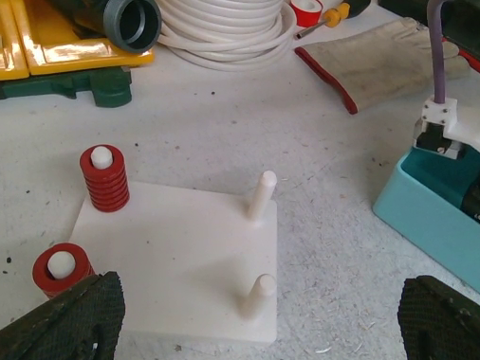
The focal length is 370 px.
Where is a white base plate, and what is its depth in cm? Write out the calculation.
Pixel: (186, 252)
Opposite edges: (168, 334), (182, 188)
Size in pixels = sqrt((182 - 168)^2 + (334 - 188)^2) = 147 px
True size: about 11.6 cm
Distance from the camera = focal length * true size / size in pixels = 370 * 11.6 / 147 = 29.2 cm
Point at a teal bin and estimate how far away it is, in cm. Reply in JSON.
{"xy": [418, 203], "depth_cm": 31.3}
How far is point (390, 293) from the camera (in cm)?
31.2
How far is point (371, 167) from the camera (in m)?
0.399
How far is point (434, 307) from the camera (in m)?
0.081
